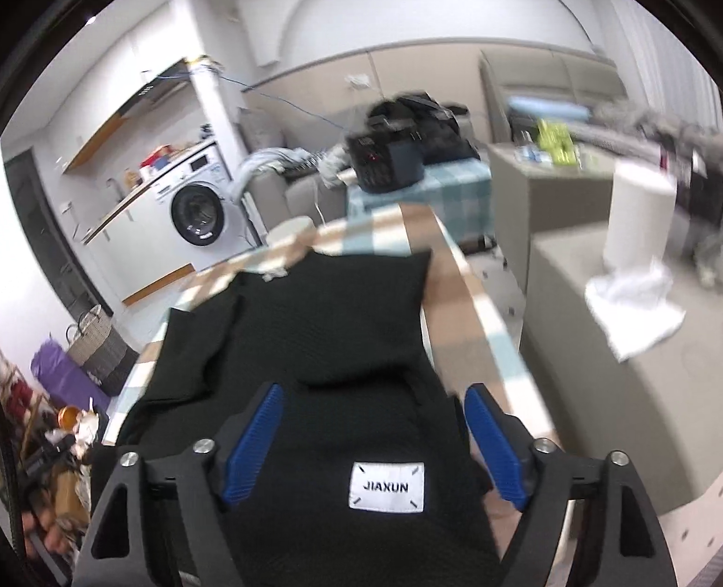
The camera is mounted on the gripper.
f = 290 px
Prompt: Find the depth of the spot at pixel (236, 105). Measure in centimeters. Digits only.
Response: 155

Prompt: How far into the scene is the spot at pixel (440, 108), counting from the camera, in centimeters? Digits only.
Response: 152

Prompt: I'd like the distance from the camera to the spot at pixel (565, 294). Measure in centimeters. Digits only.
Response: 26

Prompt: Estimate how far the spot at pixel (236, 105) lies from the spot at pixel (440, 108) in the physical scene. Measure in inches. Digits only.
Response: 55

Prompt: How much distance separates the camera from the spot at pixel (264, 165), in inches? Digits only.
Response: 59

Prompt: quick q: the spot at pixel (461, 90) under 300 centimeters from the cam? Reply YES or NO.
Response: YES

